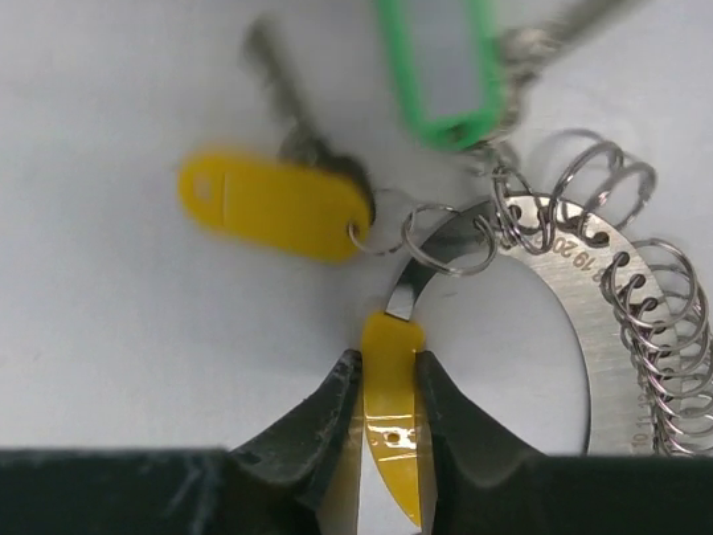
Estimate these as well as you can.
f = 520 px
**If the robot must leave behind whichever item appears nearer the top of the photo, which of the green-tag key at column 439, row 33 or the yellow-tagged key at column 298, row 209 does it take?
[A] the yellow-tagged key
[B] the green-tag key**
[A]

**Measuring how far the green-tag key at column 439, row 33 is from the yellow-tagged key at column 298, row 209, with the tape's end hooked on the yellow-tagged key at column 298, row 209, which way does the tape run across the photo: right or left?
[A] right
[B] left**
[A]

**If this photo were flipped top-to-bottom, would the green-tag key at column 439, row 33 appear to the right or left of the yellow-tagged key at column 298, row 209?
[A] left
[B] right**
[B]

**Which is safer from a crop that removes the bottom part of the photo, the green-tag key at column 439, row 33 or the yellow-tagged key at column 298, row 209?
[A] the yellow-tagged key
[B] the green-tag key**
[B]

